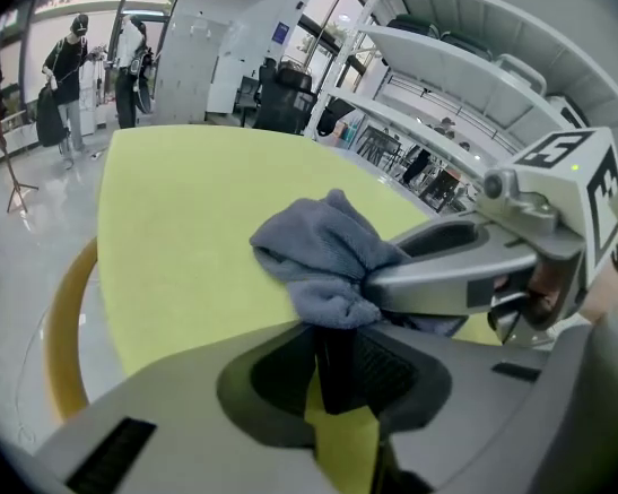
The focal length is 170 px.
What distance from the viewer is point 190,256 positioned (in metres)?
0.12

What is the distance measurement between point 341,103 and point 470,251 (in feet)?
9.36

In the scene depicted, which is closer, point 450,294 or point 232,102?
point 450,294

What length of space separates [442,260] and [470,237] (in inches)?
2.10

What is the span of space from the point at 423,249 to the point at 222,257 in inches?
6.49

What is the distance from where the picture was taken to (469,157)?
0.47m

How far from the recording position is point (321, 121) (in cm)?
201.0

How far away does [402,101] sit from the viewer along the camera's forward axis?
3848 mm

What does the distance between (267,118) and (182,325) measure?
5.801 ft

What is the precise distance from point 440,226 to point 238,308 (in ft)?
0.53

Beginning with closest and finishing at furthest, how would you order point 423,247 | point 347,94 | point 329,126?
point 423,247, point 347,94, point 329,126

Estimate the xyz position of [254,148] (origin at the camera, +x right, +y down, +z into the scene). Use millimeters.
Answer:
(-117, -204, 320)

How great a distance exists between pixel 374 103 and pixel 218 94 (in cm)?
313.0

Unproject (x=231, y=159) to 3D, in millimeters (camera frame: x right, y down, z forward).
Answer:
(-130, -140, 249)

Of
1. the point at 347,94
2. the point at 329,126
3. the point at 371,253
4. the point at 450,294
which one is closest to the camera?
the point at 450,294

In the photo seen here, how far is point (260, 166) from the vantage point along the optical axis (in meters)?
0.27

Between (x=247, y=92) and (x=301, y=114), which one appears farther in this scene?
(x=247, y=92)

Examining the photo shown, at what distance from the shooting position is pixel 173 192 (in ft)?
0.51

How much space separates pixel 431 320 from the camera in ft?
0.29

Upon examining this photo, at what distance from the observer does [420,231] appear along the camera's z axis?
0.12 m

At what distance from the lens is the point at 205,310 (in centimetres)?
9.9

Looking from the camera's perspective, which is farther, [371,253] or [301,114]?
[301,114]

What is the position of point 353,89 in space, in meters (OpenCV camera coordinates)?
(1.391, -5.316, 4.329)
